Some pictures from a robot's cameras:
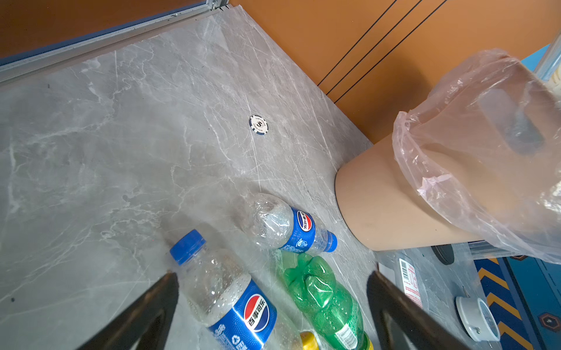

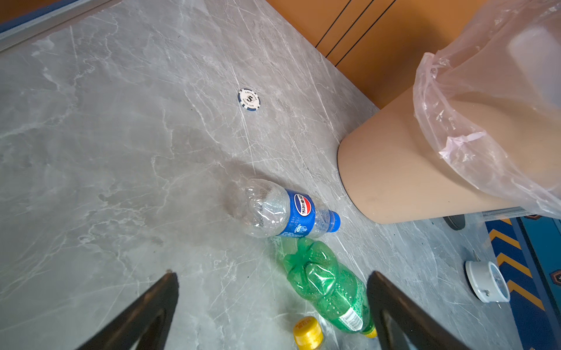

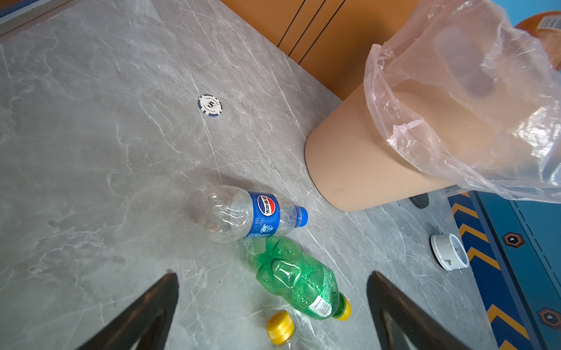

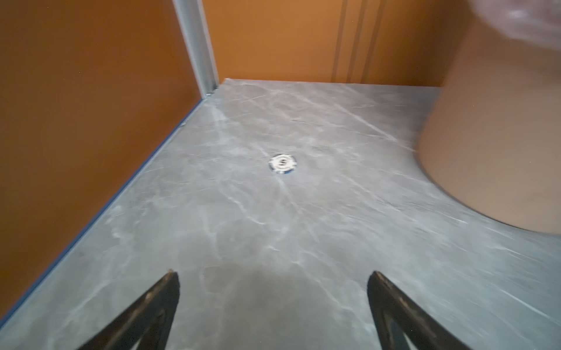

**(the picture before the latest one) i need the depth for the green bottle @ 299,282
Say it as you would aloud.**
Two hundred twenty-one millimetres.

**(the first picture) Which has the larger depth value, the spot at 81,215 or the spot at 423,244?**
The spot at 423,244.

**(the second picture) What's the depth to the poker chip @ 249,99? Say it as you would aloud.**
Three hundred twenty-eight millimetres.

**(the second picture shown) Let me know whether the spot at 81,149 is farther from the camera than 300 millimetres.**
No.

